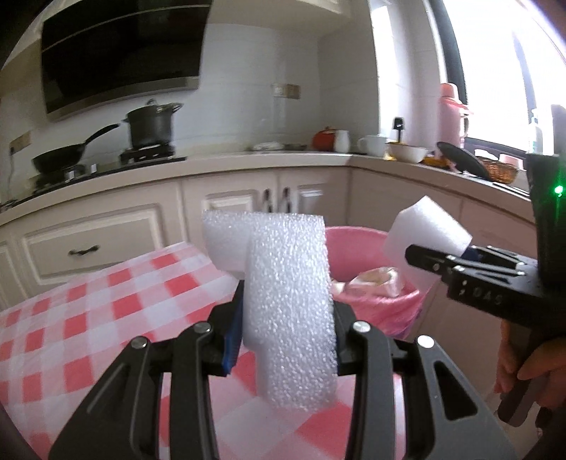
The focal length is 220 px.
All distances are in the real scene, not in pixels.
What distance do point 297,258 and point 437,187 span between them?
1.793ft

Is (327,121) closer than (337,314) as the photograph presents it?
No

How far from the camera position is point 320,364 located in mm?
69

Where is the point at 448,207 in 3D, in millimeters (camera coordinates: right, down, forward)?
(420, -65, 432)

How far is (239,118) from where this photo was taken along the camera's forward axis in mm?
1047

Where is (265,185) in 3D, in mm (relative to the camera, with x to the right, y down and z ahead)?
(-51, -143, 657)

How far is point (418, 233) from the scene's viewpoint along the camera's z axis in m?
0.165

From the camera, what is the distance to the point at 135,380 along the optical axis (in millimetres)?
45

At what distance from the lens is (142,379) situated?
47 mm

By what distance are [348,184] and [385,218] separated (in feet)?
0.684

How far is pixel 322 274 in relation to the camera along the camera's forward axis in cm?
9.1

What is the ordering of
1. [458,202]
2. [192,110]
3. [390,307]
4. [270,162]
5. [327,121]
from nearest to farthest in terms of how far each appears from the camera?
1. [390,307]
2. [458,202]
3. [270,162]
4. [192,110]
5. [327,121]

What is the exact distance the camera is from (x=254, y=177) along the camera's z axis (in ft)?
2.077

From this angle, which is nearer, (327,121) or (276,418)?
(276,418)

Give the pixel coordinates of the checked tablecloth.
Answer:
[71,318]

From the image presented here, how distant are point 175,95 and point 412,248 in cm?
119.5

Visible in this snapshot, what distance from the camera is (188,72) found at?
750 mm
